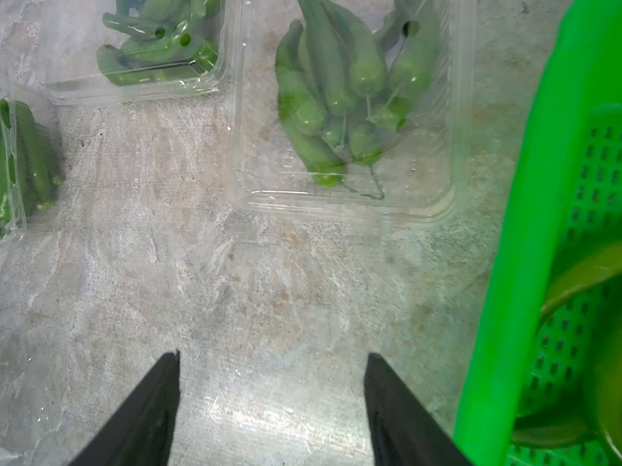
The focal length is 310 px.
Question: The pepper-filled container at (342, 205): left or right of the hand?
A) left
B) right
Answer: B)

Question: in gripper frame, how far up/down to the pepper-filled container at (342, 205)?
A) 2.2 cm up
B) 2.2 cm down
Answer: B)

